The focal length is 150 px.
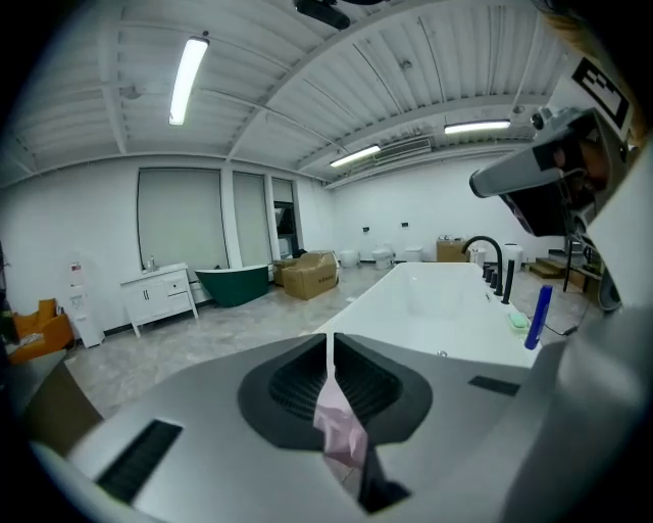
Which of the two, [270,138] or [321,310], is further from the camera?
[270,138]

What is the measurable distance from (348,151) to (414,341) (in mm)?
3439

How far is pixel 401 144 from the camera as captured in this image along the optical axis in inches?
99.45

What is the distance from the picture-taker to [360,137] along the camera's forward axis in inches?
92.27

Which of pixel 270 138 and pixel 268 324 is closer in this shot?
pixel 268 324

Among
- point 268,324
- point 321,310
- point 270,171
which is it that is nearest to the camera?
point 268,324

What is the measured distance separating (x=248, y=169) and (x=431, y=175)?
416.6 centimetres

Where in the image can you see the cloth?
(342, 434)

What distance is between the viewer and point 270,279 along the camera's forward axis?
3.197 metres

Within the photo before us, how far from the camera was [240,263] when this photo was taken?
9.087 feet

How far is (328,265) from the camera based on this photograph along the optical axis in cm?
258.0

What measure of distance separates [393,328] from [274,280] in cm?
263.3

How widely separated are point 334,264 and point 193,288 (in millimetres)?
2485

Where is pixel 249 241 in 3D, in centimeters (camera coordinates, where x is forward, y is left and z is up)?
(303.0, 168.6, 39.8)

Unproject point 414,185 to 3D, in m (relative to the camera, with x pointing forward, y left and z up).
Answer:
(3.323, -2.123, 1.865)

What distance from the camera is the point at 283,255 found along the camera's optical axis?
12.535 ft

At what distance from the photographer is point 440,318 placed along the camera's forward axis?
3.807 feet

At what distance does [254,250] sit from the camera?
3.131 m
